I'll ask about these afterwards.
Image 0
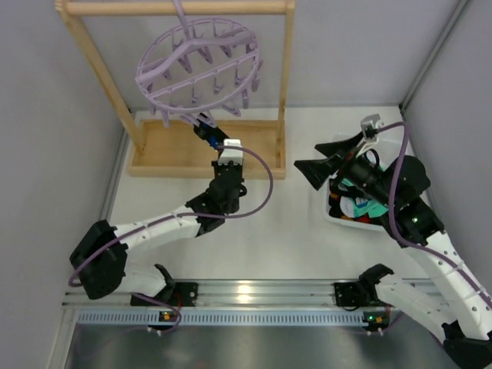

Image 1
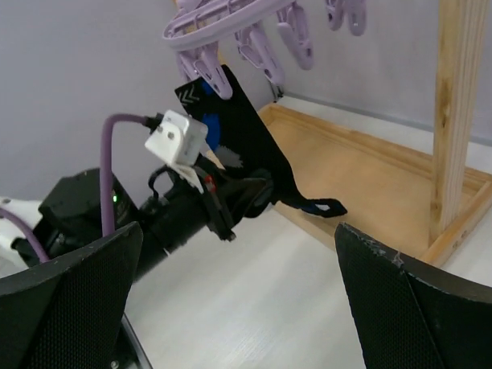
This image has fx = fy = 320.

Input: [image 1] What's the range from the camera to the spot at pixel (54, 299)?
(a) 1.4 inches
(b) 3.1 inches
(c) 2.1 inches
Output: (b)
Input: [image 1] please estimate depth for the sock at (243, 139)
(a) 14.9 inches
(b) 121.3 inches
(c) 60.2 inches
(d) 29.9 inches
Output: (a)
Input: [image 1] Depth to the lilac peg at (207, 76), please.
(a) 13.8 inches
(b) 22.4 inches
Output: (a)
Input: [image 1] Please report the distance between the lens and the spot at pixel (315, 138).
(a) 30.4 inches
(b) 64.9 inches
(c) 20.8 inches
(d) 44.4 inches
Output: (a)
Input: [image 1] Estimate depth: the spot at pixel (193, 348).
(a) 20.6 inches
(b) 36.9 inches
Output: (a)
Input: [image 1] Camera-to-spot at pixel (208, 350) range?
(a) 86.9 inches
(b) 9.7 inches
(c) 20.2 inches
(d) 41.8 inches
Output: (c)
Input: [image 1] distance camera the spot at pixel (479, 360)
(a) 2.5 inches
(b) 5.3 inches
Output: (a)
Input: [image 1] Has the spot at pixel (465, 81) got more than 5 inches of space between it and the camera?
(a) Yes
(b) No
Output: (a)
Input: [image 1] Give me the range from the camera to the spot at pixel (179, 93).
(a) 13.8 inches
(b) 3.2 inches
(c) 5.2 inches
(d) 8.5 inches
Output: (a)
